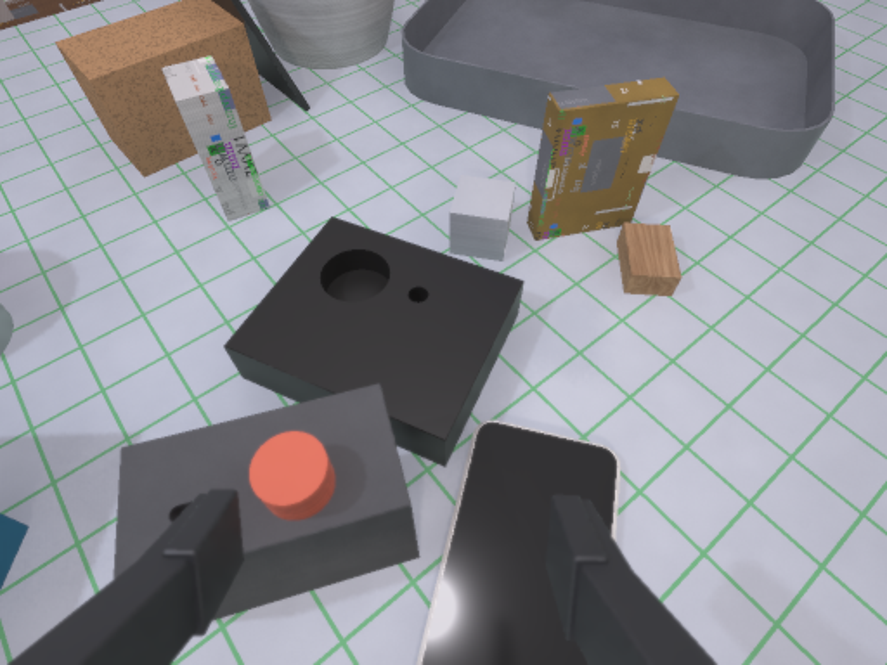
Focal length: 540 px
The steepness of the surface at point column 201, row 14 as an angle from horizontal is 0°.
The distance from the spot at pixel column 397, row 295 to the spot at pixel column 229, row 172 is 14 centimetres.
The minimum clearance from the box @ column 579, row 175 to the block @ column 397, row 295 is 6 centimetres.
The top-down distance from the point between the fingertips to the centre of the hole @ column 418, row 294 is 14 centimetres.
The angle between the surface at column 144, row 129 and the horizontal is 90°.
